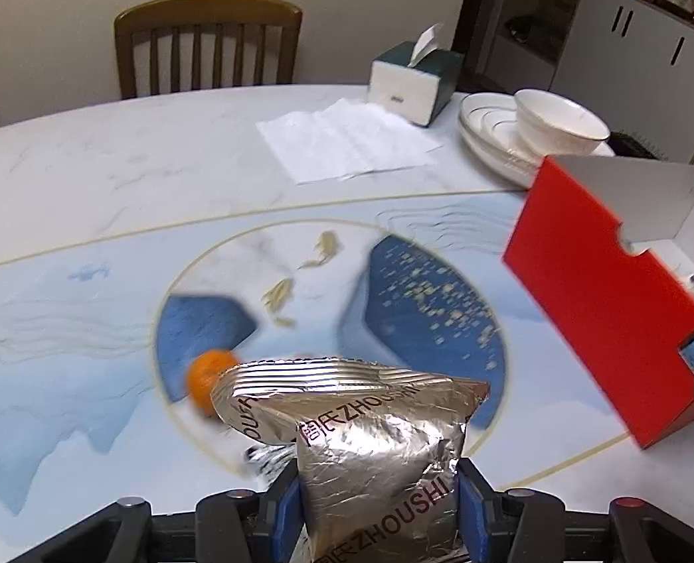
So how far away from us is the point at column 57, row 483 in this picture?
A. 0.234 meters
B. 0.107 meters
A
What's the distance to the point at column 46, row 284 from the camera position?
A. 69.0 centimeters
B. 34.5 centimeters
B
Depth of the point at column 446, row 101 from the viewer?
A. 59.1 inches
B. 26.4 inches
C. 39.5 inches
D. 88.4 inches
B
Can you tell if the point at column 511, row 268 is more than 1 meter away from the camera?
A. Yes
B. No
B
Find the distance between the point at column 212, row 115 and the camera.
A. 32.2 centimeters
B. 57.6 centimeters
B
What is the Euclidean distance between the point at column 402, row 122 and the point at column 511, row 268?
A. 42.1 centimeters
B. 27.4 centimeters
B
